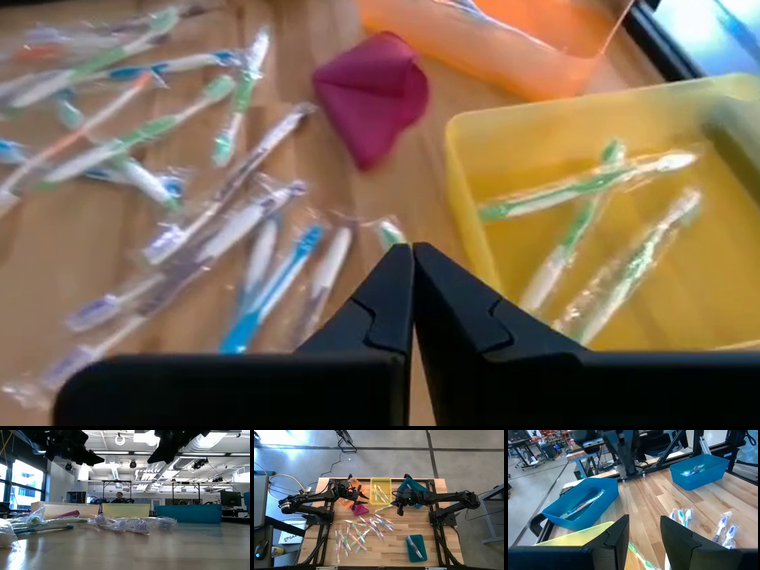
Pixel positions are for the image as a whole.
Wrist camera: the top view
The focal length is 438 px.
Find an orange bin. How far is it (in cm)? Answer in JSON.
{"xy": [516, 36], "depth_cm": 37.2}
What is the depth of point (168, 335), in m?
0.295
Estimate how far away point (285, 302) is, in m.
0.304
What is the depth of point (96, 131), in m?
0.391
